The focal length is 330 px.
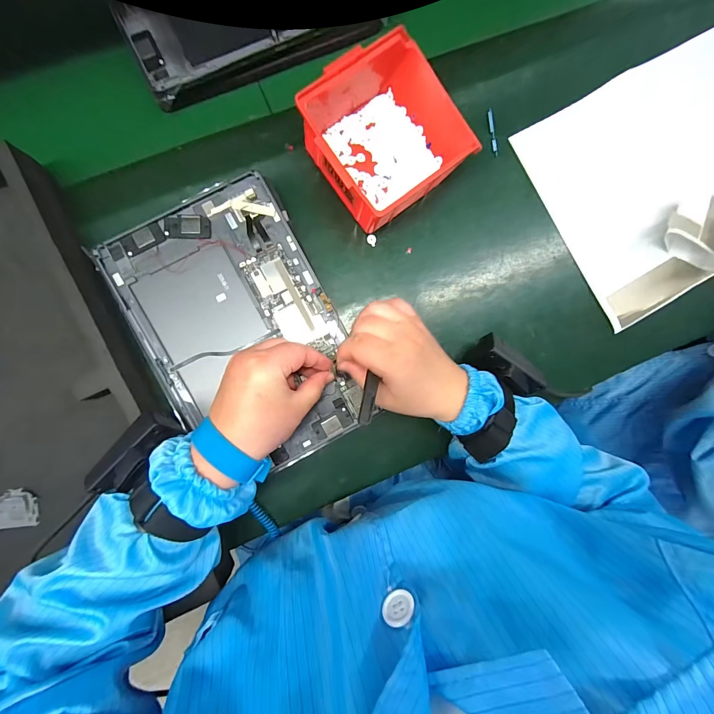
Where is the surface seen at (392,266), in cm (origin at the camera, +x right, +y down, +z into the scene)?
(3.7, -9.6, 34.8)

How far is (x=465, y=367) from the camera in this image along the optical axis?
0.300m

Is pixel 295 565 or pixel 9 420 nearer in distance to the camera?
pixel 295 565

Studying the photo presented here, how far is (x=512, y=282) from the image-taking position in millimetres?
357

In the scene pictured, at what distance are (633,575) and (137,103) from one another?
60.1cm

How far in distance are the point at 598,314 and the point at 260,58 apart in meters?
0.436

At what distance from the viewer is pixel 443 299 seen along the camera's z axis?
34.8 cm

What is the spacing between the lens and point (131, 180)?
0.323m

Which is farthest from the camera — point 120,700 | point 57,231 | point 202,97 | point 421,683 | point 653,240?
point 653,240

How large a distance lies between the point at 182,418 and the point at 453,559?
9.77 inches

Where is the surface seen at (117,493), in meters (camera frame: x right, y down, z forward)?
(-0.170, 0.096, 0.233)

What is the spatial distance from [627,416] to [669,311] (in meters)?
0.223

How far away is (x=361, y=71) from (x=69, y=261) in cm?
32.5

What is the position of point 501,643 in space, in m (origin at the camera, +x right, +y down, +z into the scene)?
(0.079, 0.156, 0.180)

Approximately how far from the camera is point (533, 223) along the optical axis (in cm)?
35.8

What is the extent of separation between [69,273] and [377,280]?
0.274 metres

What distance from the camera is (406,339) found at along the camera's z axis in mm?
258

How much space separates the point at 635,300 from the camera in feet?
1.198

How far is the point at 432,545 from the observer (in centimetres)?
23.0

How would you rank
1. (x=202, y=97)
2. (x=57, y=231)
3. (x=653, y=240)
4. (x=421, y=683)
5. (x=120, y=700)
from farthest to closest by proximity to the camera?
(x=653, y=240)
(x=202, y=97)
(x=57, y=231)
(x=120, y=700)
(x=421, y=683)

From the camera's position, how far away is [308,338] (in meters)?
0.313

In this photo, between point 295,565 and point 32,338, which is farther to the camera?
point 32,338

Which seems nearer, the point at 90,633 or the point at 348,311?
the point at 90,633
